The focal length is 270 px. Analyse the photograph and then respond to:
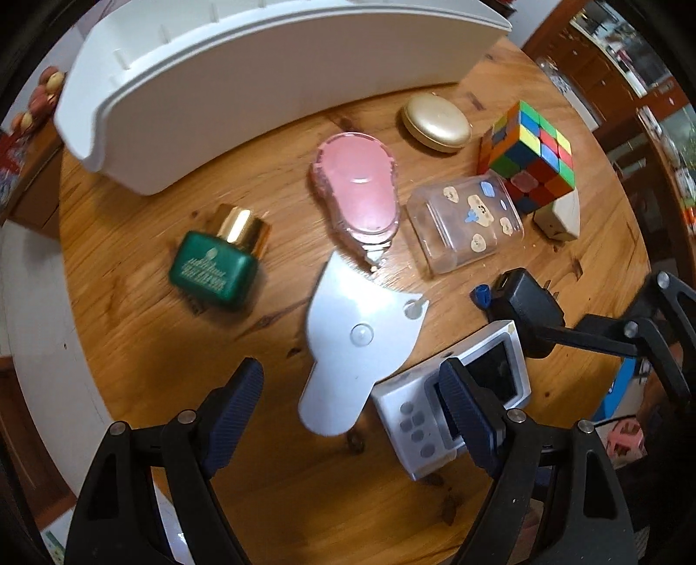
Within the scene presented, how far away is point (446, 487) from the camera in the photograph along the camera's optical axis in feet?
0.45

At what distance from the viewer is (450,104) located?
0.15 metres

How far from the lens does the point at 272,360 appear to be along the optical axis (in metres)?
0.13

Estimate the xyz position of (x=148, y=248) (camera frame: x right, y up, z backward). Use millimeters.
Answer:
(-118, 25, -125)

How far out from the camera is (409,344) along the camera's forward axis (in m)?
0.12

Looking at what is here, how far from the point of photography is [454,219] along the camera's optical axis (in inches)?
4.95

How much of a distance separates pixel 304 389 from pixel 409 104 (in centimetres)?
18.8

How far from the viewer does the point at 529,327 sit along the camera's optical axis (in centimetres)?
13.2

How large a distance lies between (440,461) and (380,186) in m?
0.15

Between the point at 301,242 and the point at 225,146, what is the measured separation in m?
0.08

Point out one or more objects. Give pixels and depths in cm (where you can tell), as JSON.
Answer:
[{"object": "white bin", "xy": [218, 100], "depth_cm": 9.1}, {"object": "gold compact", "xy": [436, 123], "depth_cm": 14.7}, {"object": "clear box", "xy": [466, 228]}, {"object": "colour cube", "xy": [529, 150], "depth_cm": 11.5}, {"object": "white flat tape measure", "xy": [353, 343], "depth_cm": 12.0}, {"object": "beige wedge", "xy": [561, 215], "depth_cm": 14.7}]

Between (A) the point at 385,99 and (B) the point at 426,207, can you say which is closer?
(B) the point at 426,207

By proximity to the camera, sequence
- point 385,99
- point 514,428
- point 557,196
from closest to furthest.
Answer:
point 514,428, point 557,196, point 385,99

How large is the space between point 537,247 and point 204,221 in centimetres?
23.0

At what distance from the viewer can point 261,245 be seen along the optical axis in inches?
4.43

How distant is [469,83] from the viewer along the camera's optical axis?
183 millimetres

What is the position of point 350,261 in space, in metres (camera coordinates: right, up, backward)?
(0.001, 0.016, -0.142)

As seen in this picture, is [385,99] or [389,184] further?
[385,99]
